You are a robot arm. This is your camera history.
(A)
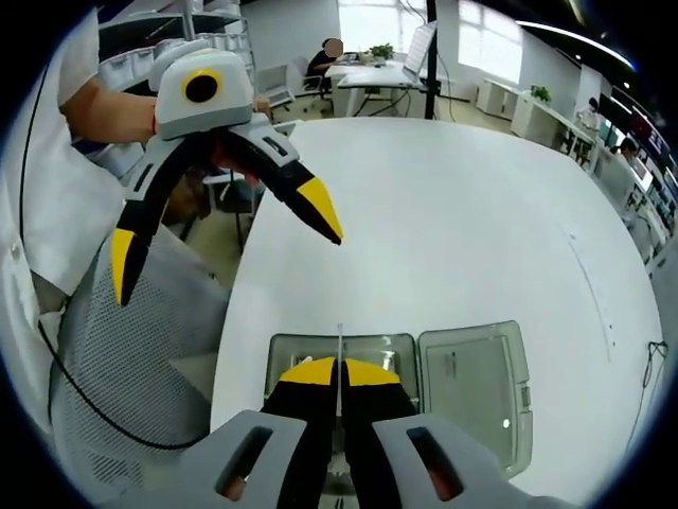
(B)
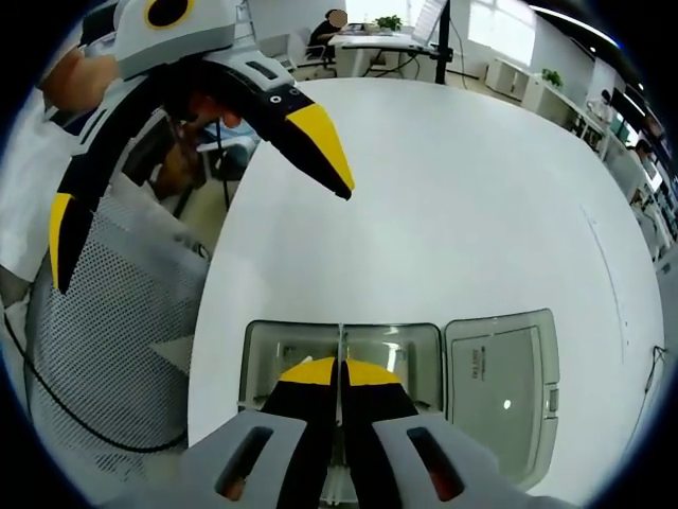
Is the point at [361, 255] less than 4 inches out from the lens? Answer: Nope.
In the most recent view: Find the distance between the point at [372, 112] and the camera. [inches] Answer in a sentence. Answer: In camera coordinates, the point at [372, 112] has a depth of 12.9 inches.
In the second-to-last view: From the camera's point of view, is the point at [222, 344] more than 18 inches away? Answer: Nope.
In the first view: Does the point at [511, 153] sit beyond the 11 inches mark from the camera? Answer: Yep.
